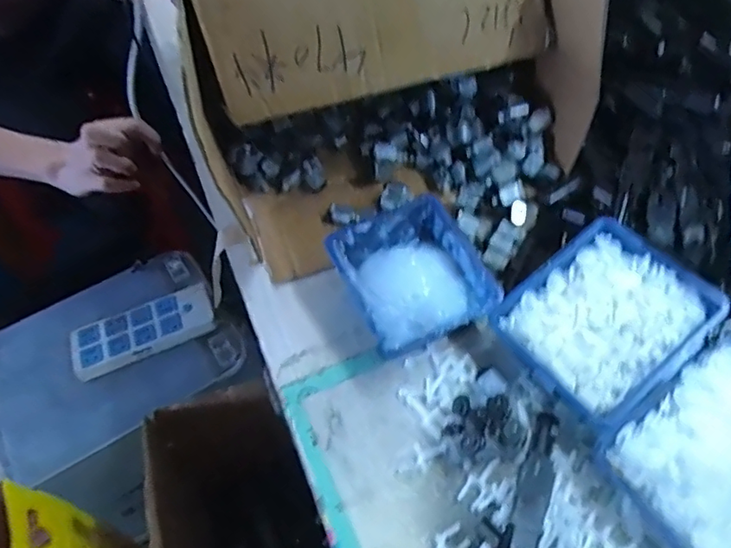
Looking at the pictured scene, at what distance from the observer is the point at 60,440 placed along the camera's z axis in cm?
90.4

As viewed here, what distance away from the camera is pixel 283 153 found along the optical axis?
616 millimetres

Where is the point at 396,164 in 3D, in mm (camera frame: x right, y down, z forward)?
(34, -117, 600)

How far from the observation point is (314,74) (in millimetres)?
480

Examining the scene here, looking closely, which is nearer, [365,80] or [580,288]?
[580,288]

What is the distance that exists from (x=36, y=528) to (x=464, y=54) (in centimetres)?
75.3

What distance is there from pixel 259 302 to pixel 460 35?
0.29 metres

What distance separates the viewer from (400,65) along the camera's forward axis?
19.27 inches

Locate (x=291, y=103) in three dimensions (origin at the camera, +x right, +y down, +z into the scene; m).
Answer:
(-0.062, -0.146, 0.486)

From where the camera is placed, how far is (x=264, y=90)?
47.6 cm

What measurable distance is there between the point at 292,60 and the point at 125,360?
2.171ft

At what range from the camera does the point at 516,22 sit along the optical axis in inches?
19.42

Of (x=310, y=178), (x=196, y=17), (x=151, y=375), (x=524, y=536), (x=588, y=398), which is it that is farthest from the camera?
(x=151, y=375)

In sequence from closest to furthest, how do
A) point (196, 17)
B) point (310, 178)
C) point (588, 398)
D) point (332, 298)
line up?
point (588, 398)
point (196, 17)
point (332, 298)
point (310, 178)

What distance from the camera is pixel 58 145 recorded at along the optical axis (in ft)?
2.44

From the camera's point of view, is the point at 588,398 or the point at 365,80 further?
the point at 365,80

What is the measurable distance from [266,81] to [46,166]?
442 millimetres

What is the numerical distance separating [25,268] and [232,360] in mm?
649

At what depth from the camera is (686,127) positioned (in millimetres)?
500

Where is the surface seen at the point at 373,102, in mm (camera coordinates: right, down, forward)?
(9, -187, 614)

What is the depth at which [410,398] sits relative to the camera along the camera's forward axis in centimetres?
44.7

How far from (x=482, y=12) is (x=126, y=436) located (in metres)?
0.78

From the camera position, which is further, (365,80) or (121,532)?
(121,532)
